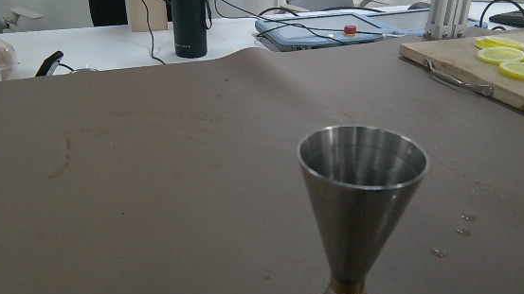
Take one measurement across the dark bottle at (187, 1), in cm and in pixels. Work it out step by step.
Real span ~ 6.8 cm
Edge pixels: (172, 2), (205, 1)
Apparent span = sqrt((205 - 172)**2 + (2 - 1)**2) = 33 px
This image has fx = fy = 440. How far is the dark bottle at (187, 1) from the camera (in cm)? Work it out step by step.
Distance = focal length * real span / apparent span = 440 * 6.8 / 33 = 90.7 cm
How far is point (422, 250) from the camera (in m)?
0.283
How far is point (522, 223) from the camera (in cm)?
31.0
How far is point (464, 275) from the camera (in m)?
0.265
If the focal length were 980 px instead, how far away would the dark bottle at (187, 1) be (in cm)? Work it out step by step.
Distance = focal length * real span / apparent span = 980 * 6.8 / 33 = 201.9 cm
